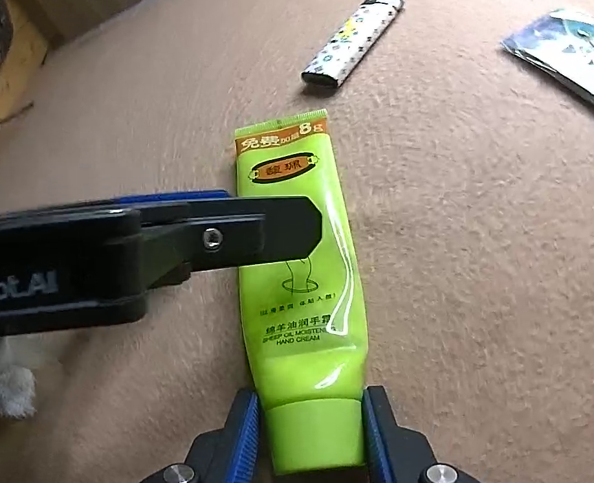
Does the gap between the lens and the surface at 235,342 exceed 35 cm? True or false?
False.
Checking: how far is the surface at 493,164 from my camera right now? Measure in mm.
135 mm.
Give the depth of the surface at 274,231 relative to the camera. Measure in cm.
11.3 cm.
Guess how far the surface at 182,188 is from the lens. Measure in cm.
20.4 cm.
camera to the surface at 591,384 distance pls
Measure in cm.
8.9 cm.
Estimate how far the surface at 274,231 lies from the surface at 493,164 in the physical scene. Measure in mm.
87 mm.
